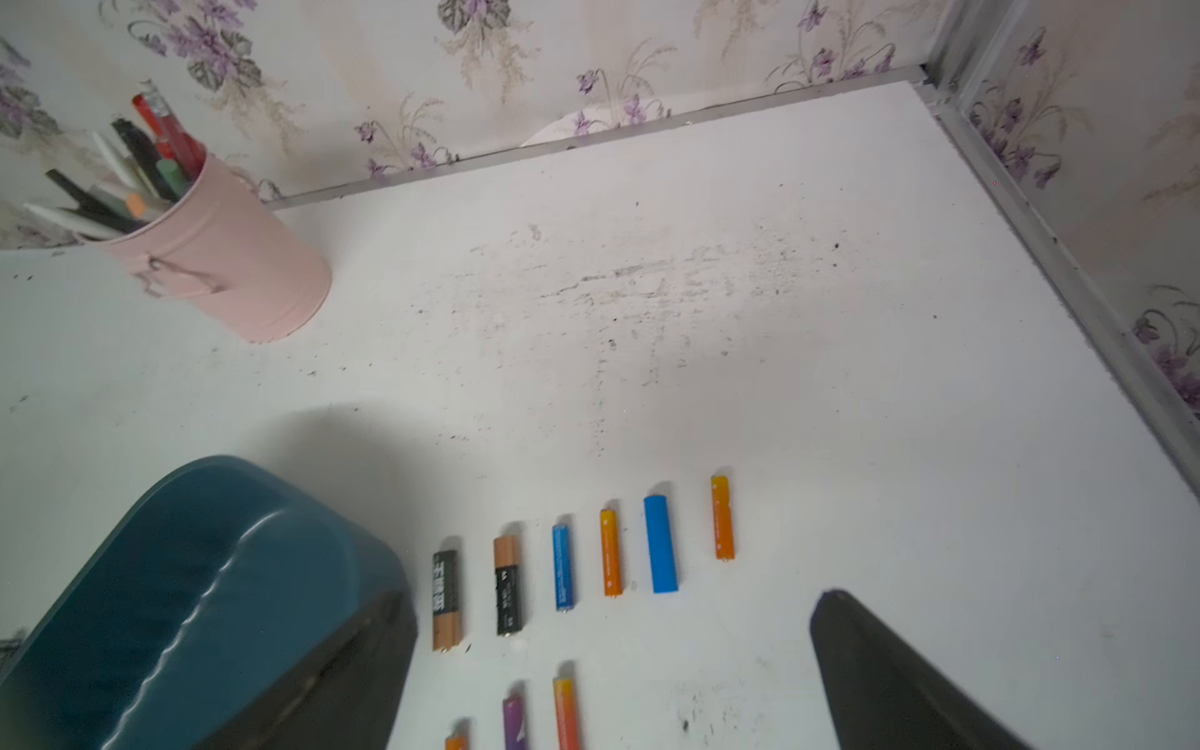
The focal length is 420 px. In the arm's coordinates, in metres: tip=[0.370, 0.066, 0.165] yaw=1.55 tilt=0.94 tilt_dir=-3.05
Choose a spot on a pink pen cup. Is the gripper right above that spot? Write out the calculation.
Pink pen cup: pixel (220, 266)
Going straight down, the gripper lands at: (643, 606)
Gap right in the picture ≈ -0.291 m
Gap up in the picture ≈ 0.198 m
Picture right, in the arm's axes = (cos(yaw), sin(yaw)) = (cos(1.55), sin(1.55)) = (0.021, 1.000)
Picture up, in the arm's axes = (-sin(yaw), cos(yaw)) = (-1.000, 0.021)
Move = gap right × picture right + gap up × picture up = -0.291 × (0.021, 1.000) + 0.198 × (-1.000, 0.021) = (-0.204, -0.287) m
Goal = tip + move = (0.370, 0.066) + (-0.204, -0.287) = (0.166, -0.221) m
Distance to move = √((-0.204)² + (-0.287)²) = 0.352 m
Lined up (within 0.02 m)? 0.352 ≥ 0.02, so no
